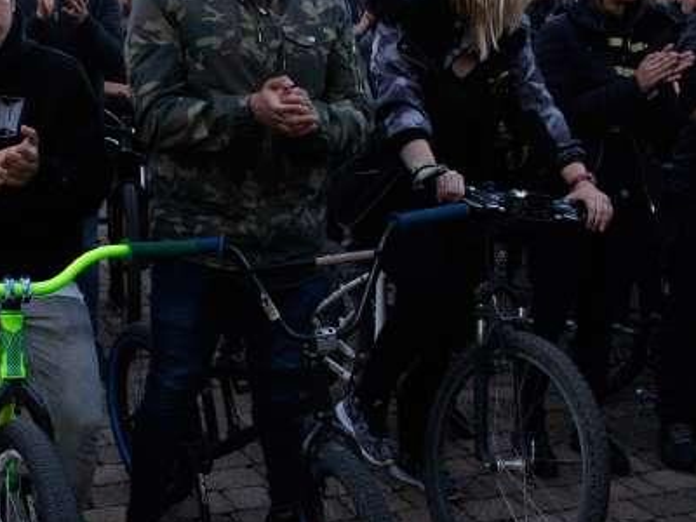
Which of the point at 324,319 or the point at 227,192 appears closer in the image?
the point at 227,192

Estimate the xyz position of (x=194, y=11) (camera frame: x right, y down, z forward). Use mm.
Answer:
(-459, -744, 3468)

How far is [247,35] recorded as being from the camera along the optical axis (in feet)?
11.6

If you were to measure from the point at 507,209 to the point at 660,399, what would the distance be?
6.87ft

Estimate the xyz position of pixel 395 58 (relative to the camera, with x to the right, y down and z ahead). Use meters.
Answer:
(0.17, -0.75, 4.41)

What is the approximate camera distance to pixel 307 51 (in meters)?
3.62

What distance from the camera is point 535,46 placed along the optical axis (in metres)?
5.55

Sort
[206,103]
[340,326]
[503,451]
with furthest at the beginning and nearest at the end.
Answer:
[340,326] > [503,451] > [206,103]

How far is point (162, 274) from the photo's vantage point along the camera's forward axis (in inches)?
144

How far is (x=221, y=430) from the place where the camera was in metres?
4.57

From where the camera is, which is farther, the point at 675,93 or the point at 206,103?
the point at 675,93

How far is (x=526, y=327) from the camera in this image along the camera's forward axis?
4.35 metres

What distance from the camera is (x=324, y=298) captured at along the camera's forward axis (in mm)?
4385

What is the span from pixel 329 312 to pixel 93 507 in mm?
1553

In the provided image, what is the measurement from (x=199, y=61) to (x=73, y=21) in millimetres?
2712

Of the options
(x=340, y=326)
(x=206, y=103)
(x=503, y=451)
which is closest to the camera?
(x=206, y=103)

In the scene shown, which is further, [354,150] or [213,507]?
[213,507]

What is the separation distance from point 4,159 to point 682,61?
10.5ft

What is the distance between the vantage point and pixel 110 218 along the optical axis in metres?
7.61

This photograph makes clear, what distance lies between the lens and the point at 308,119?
330 cm

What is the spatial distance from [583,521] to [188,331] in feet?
4.45

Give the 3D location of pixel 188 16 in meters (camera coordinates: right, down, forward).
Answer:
(-0.47, -0.73, 3.47)

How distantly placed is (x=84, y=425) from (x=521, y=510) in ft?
5.92
